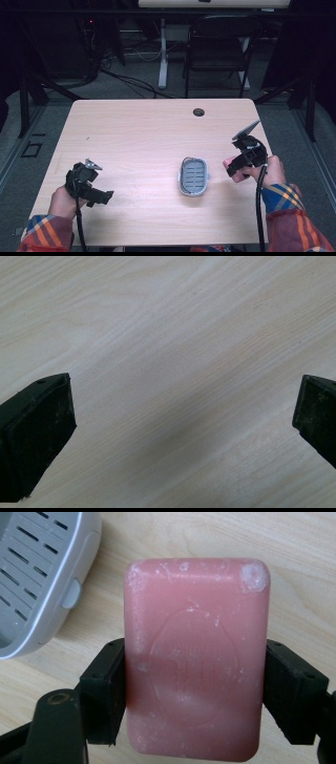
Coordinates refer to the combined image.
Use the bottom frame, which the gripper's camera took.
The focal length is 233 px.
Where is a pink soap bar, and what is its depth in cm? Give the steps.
Location: (195, 656)
Endpoints: (126, 659), (265, 659)
Span in the image = 265 − 126 = 139 px
True span ≈ 4.8 cm
Depth = focal length × true span / span in the image = 233 × 4.8 / 139 = 8.0 cm
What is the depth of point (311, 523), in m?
0.160
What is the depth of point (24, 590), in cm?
16.0
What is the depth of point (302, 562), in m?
0.164
